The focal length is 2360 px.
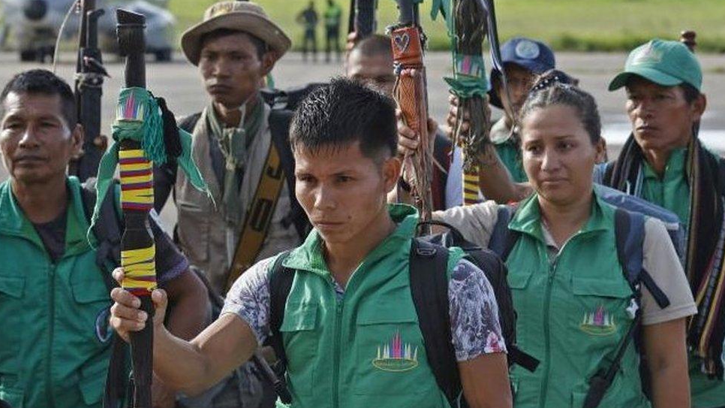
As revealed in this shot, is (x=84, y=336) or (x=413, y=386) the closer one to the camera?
(x=413, y=386)

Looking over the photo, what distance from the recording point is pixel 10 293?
7587mm

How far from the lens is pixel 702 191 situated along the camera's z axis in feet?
29.4

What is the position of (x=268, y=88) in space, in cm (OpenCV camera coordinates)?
(-44, -54, 1105)

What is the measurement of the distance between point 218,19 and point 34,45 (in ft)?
156

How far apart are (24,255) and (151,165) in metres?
2.19

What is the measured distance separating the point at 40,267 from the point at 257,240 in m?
2.46

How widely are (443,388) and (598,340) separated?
156cm

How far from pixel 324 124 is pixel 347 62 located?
496 cm

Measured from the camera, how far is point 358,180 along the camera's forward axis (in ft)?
18.8

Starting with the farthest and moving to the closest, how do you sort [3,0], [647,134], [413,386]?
[3,0]
[647,134]
[413,386]

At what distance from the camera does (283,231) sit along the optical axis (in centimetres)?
1007

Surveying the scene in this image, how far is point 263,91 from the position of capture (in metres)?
10.5

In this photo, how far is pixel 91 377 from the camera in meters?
7.64

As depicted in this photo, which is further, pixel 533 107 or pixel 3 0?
pixel 3 0

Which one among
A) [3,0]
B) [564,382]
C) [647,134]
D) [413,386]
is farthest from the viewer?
[3,0]

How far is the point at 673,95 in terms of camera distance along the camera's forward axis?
915 cm

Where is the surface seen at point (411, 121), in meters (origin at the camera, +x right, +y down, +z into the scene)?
(0.15, -0.25, 7.06)

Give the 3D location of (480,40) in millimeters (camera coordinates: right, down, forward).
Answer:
(376, -520, 7489)

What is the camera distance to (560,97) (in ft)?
24.7

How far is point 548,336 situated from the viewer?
722cm

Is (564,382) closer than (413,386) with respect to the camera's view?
No

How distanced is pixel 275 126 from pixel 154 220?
9.03ft
